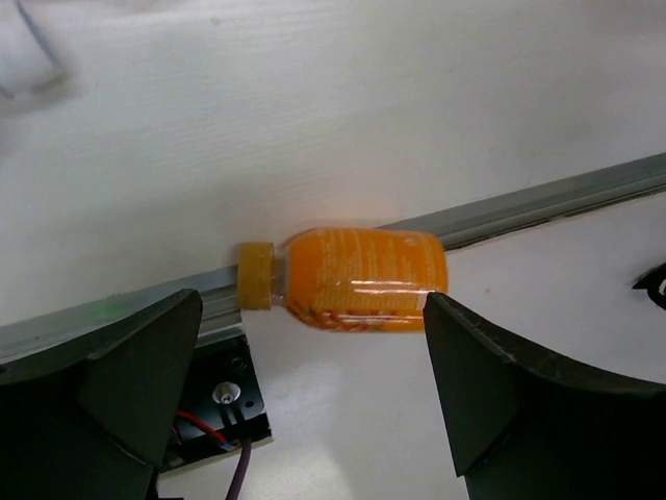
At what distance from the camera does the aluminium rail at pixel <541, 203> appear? 314 mm
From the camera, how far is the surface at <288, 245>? 238 mm
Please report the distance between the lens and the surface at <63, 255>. 219 mm
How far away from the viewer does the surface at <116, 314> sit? 244 mm
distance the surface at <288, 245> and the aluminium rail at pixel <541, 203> 207 mm
